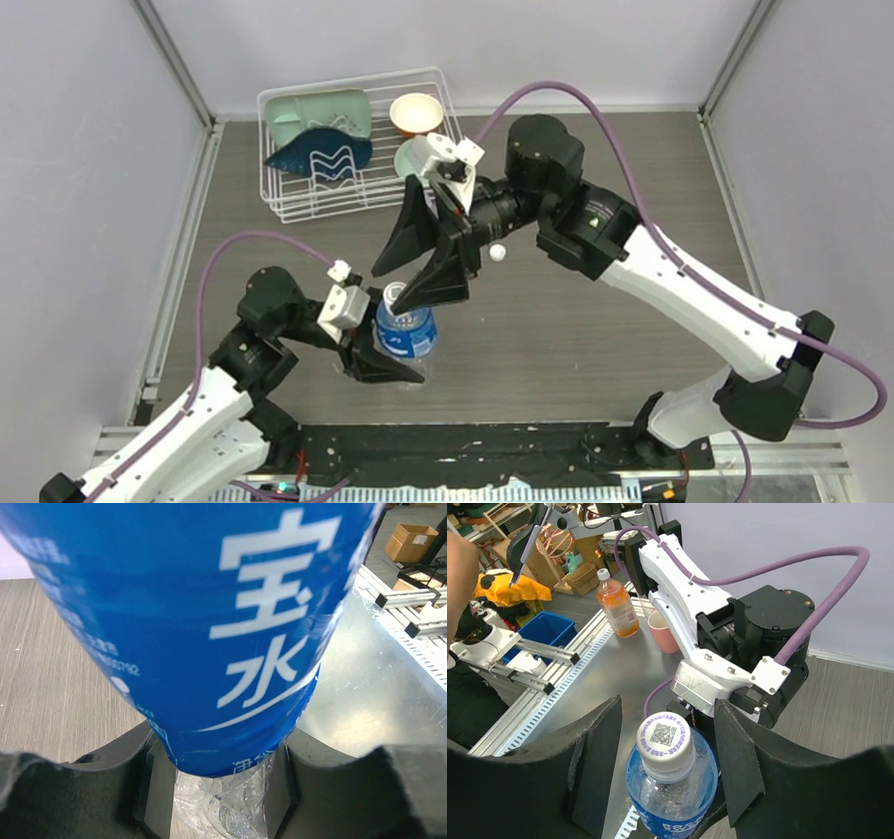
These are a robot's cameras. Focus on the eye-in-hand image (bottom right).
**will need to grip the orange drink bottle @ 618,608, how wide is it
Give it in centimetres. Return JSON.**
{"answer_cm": 8.2}

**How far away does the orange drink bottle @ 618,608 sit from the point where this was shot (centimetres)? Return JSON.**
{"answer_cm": 76.0}

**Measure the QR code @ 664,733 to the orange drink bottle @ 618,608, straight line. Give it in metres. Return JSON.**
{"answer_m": 0.669}

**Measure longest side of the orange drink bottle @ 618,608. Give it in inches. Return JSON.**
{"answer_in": 8.1}

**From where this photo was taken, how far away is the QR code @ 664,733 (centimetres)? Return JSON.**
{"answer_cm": 13.8}

